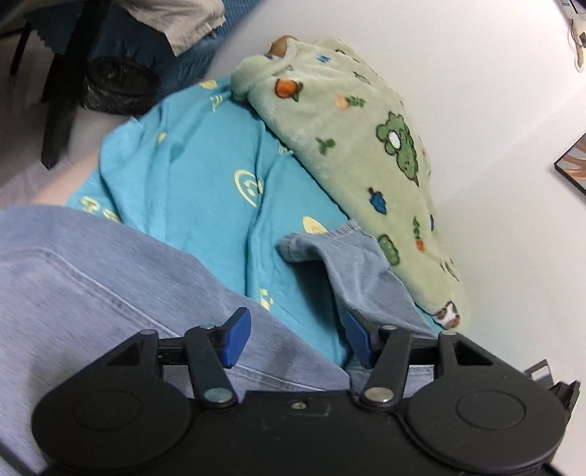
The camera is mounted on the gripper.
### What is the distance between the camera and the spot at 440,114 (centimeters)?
94.0cm

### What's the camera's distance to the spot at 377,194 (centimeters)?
52.8cm

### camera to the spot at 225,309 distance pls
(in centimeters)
18.1cm

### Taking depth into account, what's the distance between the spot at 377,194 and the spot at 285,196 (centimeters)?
22.6cm

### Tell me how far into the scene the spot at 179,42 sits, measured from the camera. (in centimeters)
43.9cm

